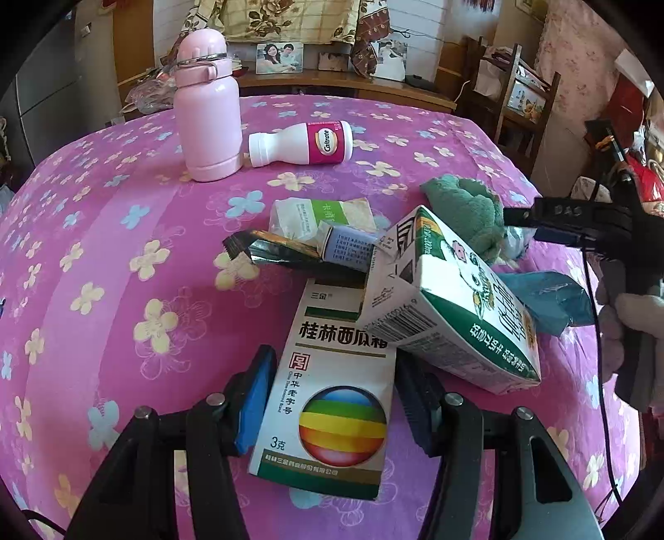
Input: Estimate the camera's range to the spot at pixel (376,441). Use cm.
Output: 8.3 cm
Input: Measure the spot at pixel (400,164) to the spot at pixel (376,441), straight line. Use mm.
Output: 305 mm
